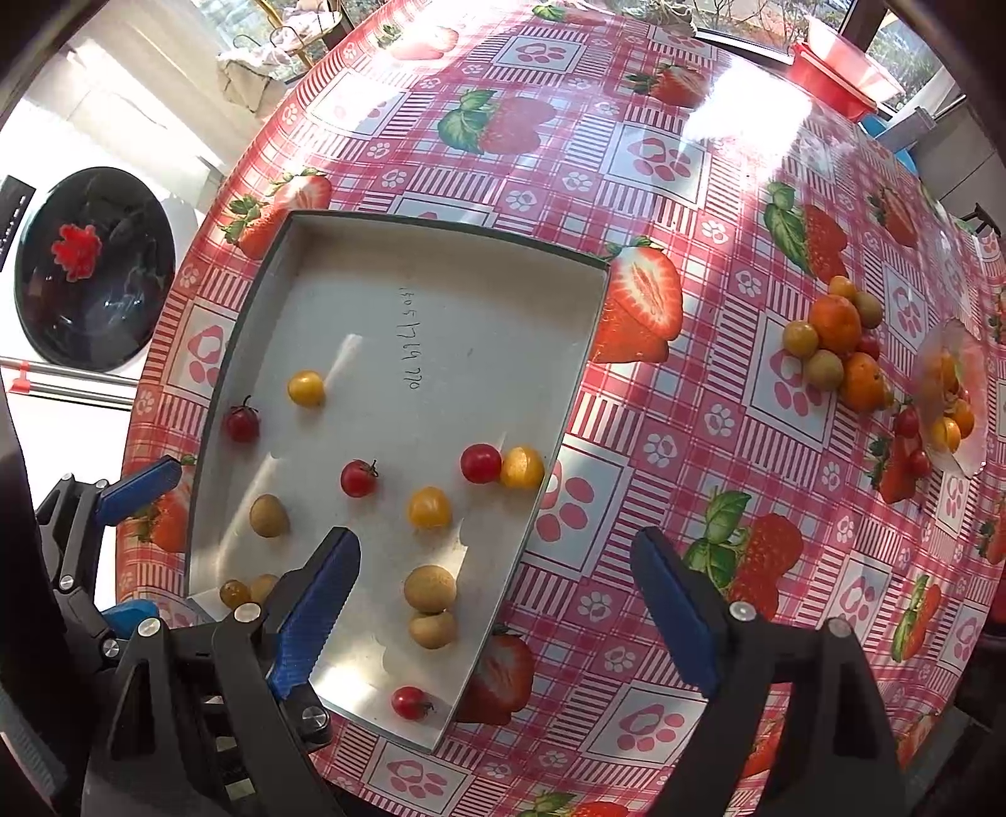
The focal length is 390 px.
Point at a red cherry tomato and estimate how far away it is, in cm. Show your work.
Position in the image: (480, 460)
Edges: (459, 463), (502, 463)
Size in pixels = 502 - 459 = 43 px
True size ≈ 2.1 cm
Distance from the camera = focal length · true size / size in pixels = 390 · 2.1 / 43 = 19.0 cm
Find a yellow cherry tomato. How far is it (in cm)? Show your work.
Position in the image: (522, 464)
Edges: (502, 465), (544, 469)
Size in pixels = √((544 - 502)² + (469 - 465)²) = 42 px
True size ≈ 2.1 cm
Distance from the camera = focal length · true size / size in pixels = 390 · 2.1 / 42 = 19.5 cm
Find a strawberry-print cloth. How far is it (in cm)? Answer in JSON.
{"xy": [620, 163], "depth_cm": 21.3}
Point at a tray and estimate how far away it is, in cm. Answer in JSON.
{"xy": [504, 313], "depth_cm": 21.0}
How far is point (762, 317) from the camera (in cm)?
19.4
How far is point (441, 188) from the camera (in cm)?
22.9
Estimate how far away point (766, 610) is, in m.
0.180
